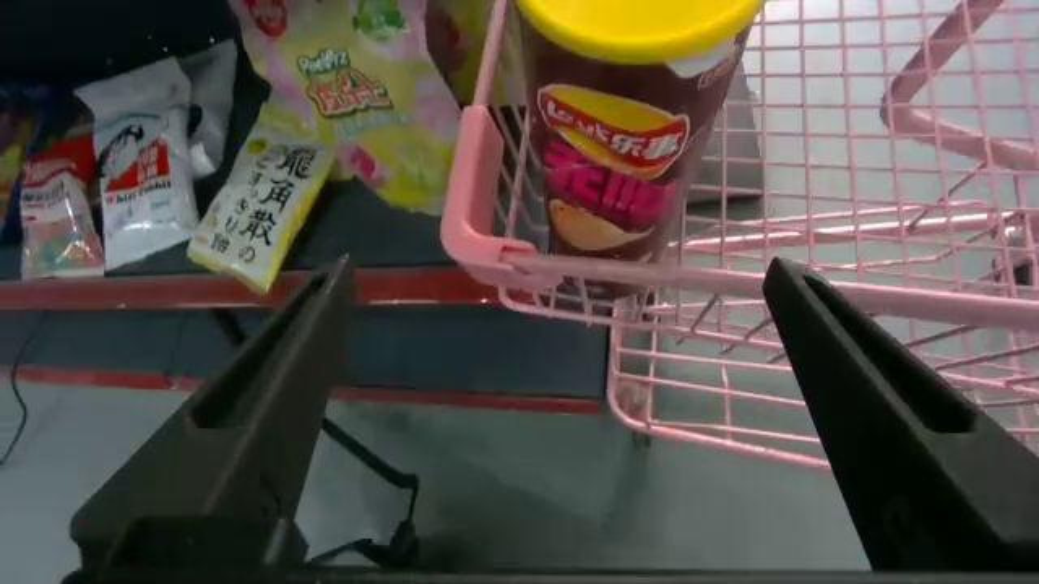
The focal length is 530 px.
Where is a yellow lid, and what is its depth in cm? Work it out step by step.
Position in the image: (619, 31)
Edge pixels: (541, 32), (737, 32)
Span in the image = 737 − 541 = 196 px
Physical span ≈ 4.7 cm
Distance from the camera = focal length × physical span ÷ span in the image = 530 × 4.7 ÷ 196 = 12.7 cm
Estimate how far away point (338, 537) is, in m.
0.96
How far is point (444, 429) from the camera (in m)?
0.96
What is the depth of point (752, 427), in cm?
80.6
